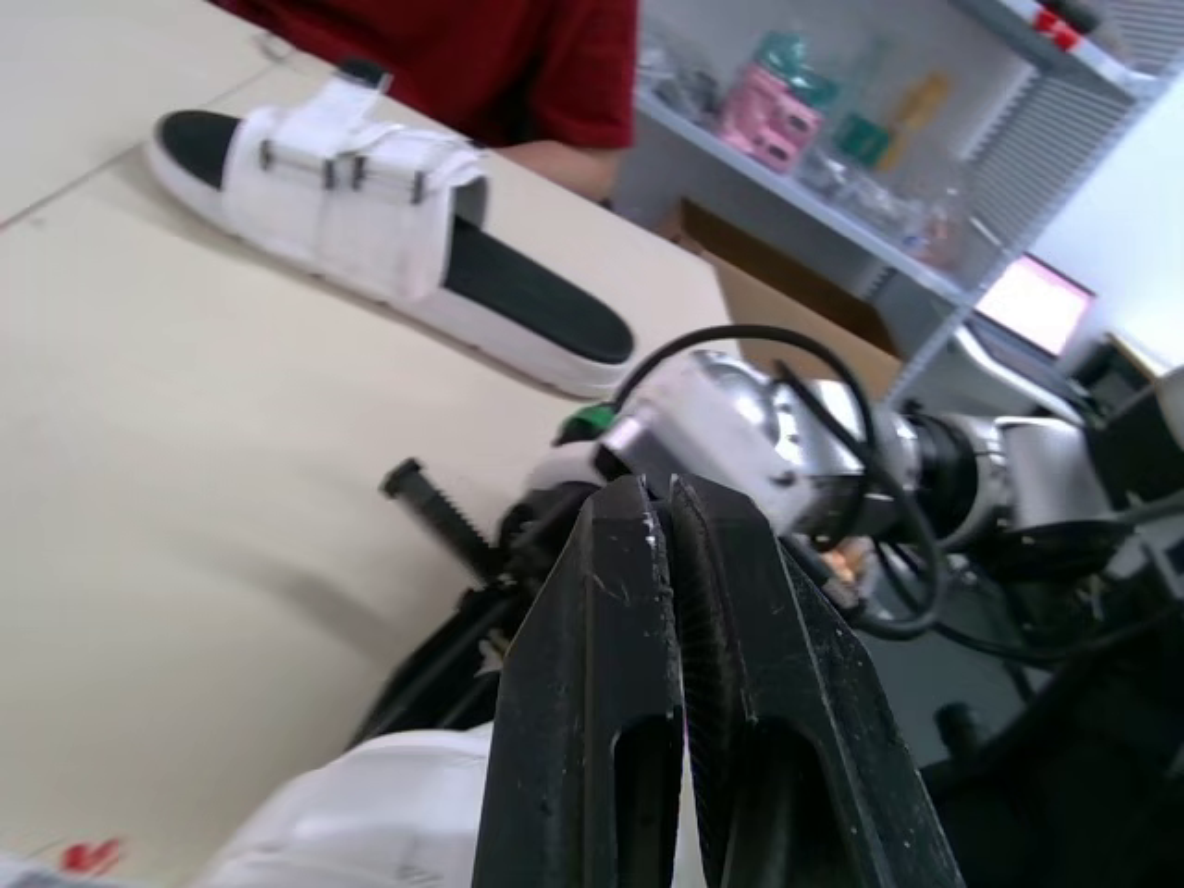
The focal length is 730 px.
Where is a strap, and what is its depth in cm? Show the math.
Location: (339, 193)
Opposite edges: (240, 124), (450, 229)
Apparent span = √((450 − 240)² + (229 − 124)²) = 235 px
Real span ≈ 10.2 cm
Distance = focal length × real span / apparent span = 730 × 10.2 / 235 = 31.7 cm
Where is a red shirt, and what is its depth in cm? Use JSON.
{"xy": [507, 73], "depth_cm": 77.5}
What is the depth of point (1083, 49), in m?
1.171
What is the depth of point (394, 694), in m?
0.179
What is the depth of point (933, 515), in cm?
32.0
